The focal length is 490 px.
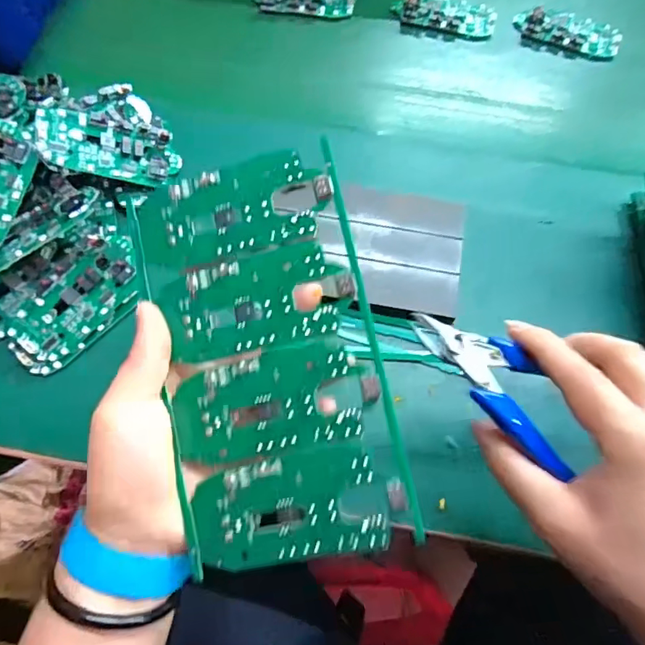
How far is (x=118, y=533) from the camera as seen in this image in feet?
0.72

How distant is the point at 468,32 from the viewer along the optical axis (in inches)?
18.39

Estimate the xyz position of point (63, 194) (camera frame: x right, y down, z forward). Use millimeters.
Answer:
(-179, -89, 344)

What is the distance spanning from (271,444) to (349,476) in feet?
0.13

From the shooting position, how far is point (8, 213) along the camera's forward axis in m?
0.33

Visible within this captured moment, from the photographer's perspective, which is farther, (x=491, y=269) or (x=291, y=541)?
(x=491, y=269)

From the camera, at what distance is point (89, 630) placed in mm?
229

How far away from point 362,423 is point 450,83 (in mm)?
355

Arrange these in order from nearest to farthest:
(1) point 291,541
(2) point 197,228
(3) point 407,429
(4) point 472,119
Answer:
1. (1) point 291,541
2. (2) point 197,228
3. (3) point 407,429
4. (4) point 472,119

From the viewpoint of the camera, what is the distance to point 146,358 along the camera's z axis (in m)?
0.23

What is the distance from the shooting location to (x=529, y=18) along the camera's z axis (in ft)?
1.53

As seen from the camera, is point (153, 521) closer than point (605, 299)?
Yes

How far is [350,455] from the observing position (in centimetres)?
22.1

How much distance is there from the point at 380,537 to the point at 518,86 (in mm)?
421

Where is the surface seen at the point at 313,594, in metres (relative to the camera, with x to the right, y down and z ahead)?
(-0.009, 0.266, 0.479)

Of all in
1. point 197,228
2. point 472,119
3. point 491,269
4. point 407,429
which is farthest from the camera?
point 472,119

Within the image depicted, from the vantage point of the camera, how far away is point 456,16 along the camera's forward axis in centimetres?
46.7

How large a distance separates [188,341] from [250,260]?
1.94 inches

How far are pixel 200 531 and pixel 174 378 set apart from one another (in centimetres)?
7.3

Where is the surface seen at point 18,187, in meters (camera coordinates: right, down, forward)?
(-0.203, -0.090, 0.333)

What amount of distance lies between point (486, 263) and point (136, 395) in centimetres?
26.0

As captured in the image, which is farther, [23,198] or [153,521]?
[23,198]

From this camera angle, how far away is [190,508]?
0.759ft
